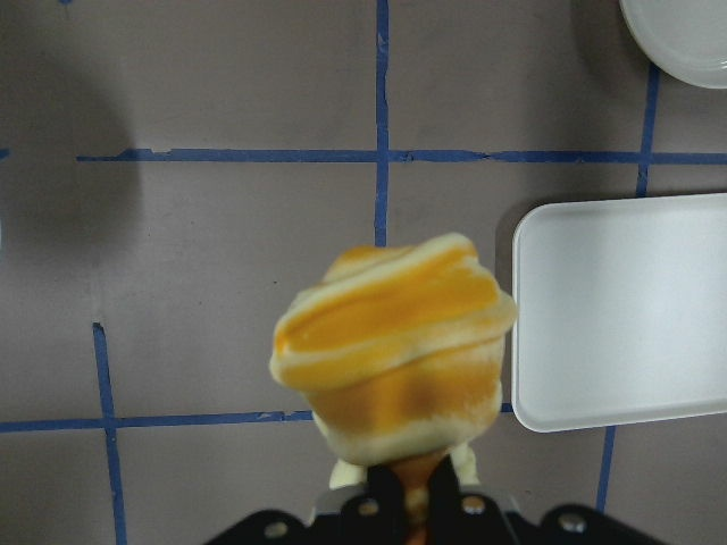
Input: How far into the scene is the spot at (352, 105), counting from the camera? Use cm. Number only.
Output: 43.5
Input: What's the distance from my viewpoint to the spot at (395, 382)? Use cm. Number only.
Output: 13.0
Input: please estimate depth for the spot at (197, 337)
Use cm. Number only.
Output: 46.5
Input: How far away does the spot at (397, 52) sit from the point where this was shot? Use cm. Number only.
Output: 43.0
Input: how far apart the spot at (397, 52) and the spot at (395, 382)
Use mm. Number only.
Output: 363
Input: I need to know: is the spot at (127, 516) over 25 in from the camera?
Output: No.
